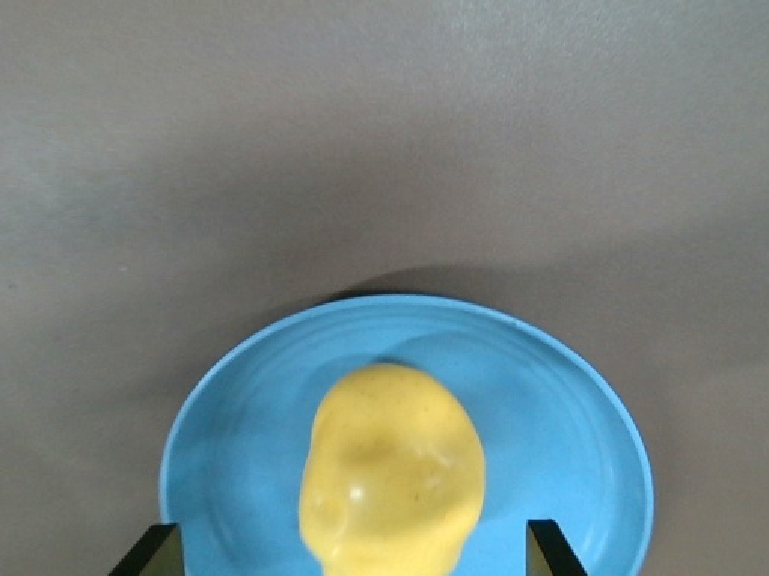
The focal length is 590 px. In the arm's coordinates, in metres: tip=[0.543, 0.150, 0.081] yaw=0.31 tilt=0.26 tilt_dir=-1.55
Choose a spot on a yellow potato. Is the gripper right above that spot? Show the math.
Yellow potato: at (392, 492)
Spot straight below the gripper: (368, 462)
Offset right in the picture ~ 0.008 m
Offset up in the picture ~ -0.009 m
Picture right, in the arm's axes = (cos(yaw), sin(yaw)) = (cos(0.31), sin(0.31)) = (0.952, 0.305)
Picture up, in the arm's axes = (-sin(yaw), cos(yaw)) = (-0.305, 0.952)
Move = offset right * picture right + offset up * picture up = 0.008 * (0.952, 0.305) + (-0.009) * (-0.305, 0.952) = (0.010, -0.006) m
Goal = tip + move = (0.543, 0.150) + (0.010, -0.006) = (0.553, 0.144) m
Length of the move = sqrt(0.010**2 + (-0.006)**2) = 0.012 m
Lined up (within 0.02 m)? 0.012 < 0.02, so yes
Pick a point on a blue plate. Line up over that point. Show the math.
Blue plate: at (566, 459)
Spot straight below the gripper: (368, 462)
Offset right in the picture ~ 0.077 m
Offset up in the picture ~ -0.026 m
Picture right, in the arm's axes = (cos(yaw), sin(yaw)) = (cos(0.31), sin(0.31)) = (0.952, 0.305)
Picture up, in the arm's axes = (-sin(yaw), cos(yaw)) = (-0.305, 0.952)
Move = offset right * picture right + offset up * picture up = 0.077 * (0.952, 0.305) + (-0.026) * (-0.305, 0.952) = (0.081, -0.001) m
Goal = tip + move = (0.543, 0.150) + (0.081, -0.001) = (0.624, 0.149) m
Length of the move = sqrt(0.081**2 + (-0.001)**2) = 0.081 m
Lined up to begin with (within 0.02 m)? 0.081 >= 0.02, so no
